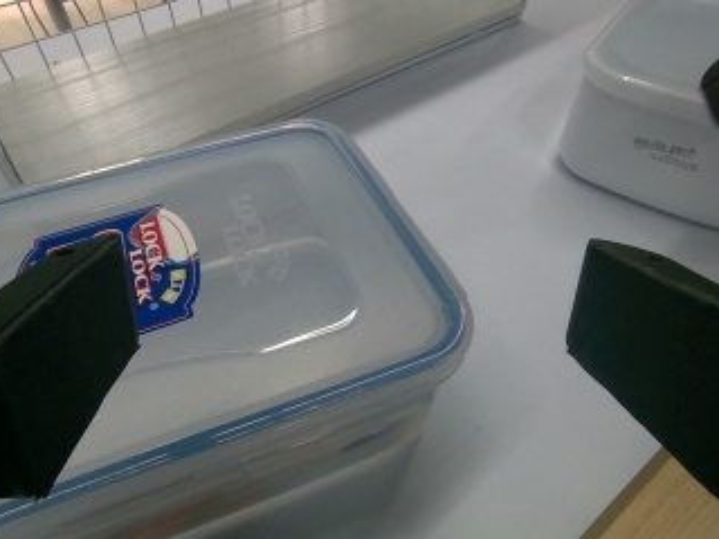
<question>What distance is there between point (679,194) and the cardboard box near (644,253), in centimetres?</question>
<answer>This photo doesn't show any cardboard box.</answer>
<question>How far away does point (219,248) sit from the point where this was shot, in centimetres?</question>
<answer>~15.1 cm</answer>
